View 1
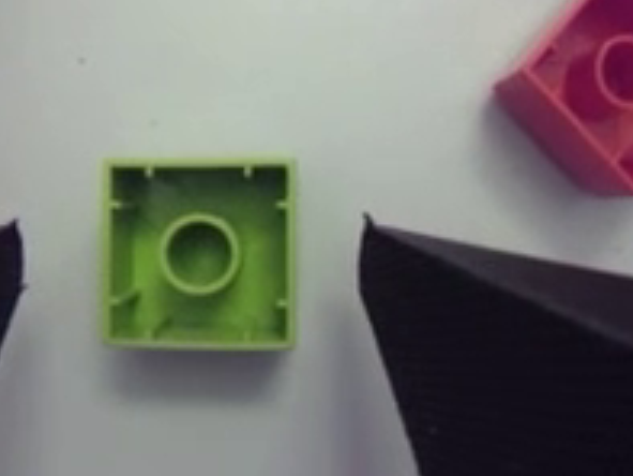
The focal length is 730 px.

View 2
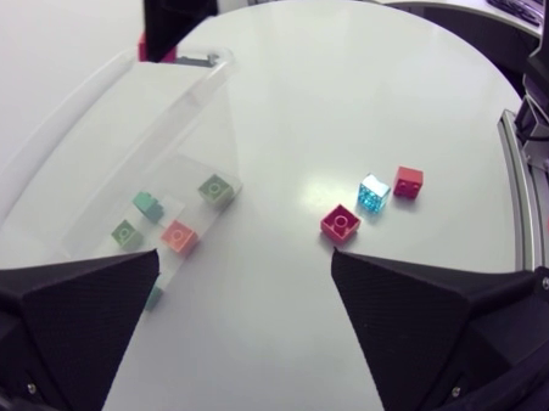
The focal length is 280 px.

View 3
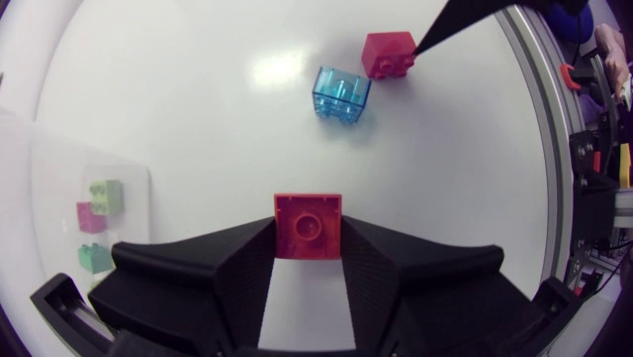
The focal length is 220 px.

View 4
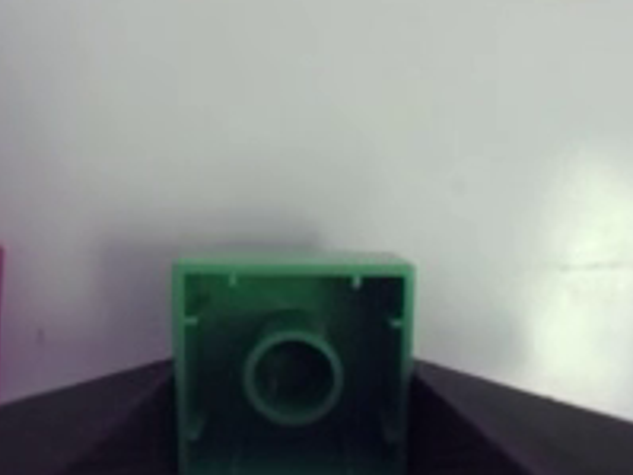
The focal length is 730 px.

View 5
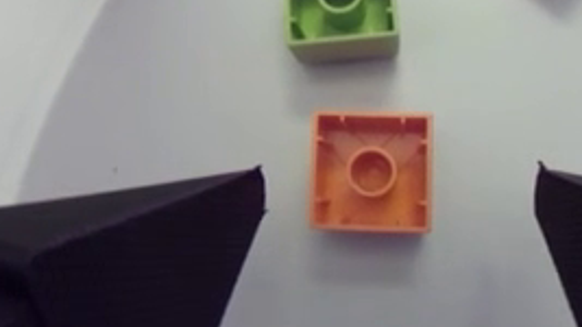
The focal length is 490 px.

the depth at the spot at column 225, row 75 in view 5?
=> Approximately 16.2 centimeters
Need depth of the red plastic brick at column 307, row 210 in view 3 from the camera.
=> Approximately 10.5 centimeters
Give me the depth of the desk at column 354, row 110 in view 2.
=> Approximately 40.4 centimeters
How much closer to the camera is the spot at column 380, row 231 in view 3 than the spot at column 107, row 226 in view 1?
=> 3.8 centimeters
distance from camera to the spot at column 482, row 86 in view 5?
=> Approximately 14.4 centimeters
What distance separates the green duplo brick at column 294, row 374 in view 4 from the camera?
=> Approximately 9.9 centimeters
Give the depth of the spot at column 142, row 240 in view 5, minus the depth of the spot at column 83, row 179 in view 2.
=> -21.7 centimeters
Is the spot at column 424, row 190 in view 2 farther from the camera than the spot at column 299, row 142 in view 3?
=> Yes
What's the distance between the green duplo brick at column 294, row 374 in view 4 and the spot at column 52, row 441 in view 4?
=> Approximately 4.3 centimeters
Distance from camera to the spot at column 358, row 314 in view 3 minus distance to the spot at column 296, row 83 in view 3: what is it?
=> Approximately -8.9 centimeters
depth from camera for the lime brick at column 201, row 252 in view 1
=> Approximately 12.1 centimeters
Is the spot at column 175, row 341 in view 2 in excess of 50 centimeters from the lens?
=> No
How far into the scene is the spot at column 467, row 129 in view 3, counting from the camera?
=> Approximately 14.4 centimeters
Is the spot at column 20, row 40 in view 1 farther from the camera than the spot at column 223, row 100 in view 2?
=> No
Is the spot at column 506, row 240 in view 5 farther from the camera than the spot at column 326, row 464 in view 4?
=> Yes
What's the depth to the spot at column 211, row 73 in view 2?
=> Approximately 19.3 centimeters
